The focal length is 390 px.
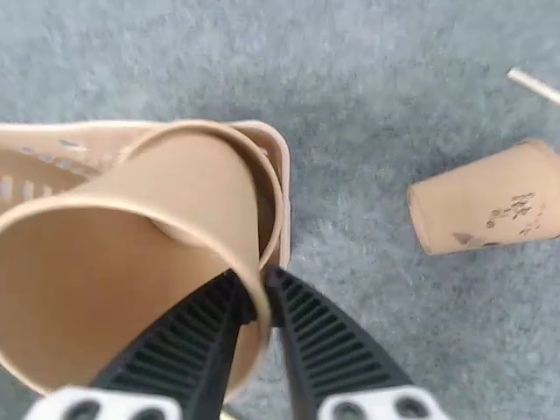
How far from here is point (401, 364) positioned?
30.3cm

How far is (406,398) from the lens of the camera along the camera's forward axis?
76 mm

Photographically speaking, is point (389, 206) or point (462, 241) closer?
point (462, 241)

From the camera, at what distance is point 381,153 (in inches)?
12.92

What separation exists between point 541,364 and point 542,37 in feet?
0.890

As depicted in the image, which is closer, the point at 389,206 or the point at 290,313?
the point at 290,313

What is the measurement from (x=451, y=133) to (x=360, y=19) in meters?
0.128

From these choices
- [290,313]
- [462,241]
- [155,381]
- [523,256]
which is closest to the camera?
[155,381]

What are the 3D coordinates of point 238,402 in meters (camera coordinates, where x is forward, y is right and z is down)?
(0.302, -0.039, 0.147)

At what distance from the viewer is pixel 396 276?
31.2 cm

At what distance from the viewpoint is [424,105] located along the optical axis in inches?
13.12

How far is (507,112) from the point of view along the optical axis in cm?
33.0

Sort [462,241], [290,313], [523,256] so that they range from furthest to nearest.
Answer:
[523,256]
[462,241]
[290,313]

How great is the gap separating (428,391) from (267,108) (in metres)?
0.259

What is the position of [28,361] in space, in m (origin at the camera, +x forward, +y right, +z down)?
(0.121, -0.080, 0.047)

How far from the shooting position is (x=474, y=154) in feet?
1.068

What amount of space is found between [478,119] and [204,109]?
0.757ft

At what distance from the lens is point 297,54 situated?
345 millimetres

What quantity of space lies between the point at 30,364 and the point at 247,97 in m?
0.266

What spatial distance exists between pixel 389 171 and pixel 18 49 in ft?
1.143

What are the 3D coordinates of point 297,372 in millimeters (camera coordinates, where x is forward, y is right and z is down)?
(87, 2, 36)

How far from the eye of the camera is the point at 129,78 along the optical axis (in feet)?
1.138

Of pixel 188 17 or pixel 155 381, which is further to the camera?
pixel 188 17
